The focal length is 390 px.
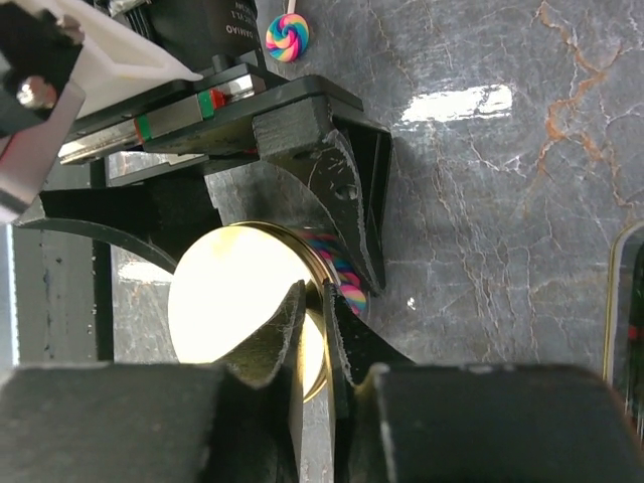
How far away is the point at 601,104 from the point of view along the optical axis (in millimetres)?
159

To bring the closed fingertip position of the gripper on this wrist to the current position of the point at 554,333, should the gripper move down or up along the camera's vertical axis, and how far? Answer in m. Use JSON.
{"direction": "down", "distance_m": 0.020}

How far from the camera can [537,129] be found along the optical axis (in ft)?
0.56

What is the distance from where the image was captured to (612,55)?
15.7 centimetres

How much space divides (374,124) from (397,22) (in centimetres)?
7.5

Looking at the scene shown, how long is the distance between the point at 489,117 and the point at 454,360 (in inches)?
4.60

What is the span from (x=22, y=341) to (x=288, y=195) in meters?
0.32

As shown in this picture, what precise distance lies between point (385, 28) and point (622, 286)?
0.16m

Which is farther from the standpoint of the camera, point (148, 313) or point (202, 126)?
point (148, 313)

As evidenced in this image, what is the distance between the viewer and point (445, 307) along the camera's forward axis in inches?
7.61

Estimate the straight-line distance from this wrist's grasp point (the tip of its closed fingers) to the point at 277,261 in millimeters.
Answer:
21

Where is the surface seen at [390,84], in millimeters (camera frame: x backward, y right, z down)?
(-199, 36, -80)

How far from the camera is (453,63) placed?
0.605 feet

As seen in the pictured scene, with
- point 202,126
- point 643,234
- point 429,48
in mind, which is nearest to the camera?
point 202,126

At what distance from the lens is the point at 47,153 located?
8.4 centimetres

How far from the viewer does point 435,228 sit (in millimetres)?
193

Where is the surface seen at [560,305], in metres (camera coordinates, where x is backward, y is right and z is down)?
(-0.171, 0.105, 0.028)

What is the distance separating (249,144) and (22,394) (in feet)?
0.42

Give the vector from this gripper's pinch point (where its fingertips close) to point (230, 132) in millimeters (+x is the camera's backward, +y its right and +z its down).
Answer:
(28, -26, -55)

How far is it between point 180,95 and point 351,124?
52 millimetres

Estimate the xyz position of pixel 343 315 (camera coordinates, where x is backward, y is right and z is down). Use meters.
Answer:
(-0.112, 0.007, 0.021)

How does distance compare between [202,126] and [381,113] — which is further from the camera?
[381,113]

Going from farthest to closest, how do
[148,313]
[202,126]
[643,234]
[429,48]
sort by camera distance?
[148,313] > [429,48] > [643,234] > [202,126]

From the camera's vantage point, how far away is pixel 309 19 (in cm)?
21.7

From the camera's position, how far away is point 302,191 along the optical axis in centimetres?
22.6

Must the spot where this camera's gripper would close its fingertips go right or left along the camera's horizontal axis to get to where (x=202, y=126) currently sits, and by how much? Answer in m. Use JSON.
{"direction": "left", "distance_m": 0.032}
